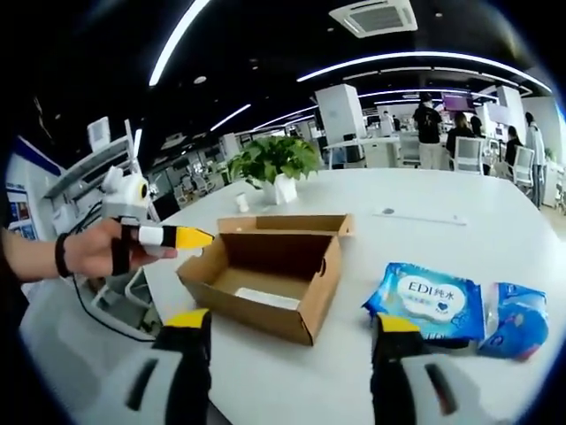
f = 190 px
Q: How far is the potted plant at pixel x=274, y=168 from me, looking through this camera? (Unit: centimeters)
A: 64.3 centimeters
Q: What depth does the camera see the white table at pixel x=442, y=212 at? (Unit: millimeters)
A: 402 millimeters
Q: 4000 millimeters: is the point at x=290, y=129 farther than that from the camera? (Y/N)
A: Y
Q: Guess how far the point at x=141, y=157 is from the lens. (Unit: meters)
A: 4.030 meters
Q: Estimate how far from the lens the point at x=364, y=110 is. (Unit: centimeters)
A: 521.0 centimeters
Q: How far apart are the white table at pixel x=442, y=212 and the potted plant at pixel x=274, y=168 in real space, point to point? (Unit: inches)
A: 22.5 inches
